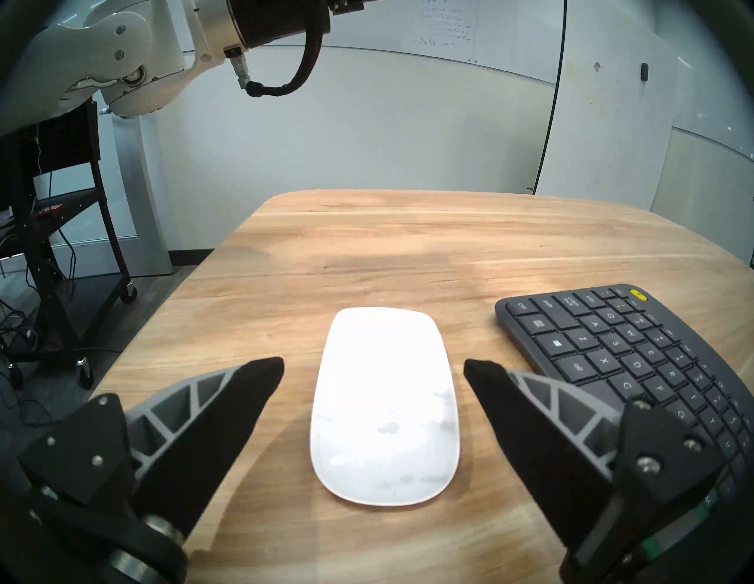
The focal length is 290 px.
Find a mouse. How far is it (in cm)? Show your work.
Position in the image: (385, 407)
Edge pixels: (312, 406), (456, 406)
Size in the image = 456 - 312 = 144 px
Physical size ≈ 6.1 cm
Depth = focal length × physical size / size in the image = 290 × 6.1 / 144 = 12.3 cm
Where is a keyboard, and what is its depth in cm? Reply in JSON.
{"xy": [637, 359], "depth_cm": 13.2}
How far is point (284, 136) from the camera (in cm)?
153.9
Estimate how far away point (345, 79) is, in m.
1.443
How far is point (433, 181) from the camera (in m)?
1.811
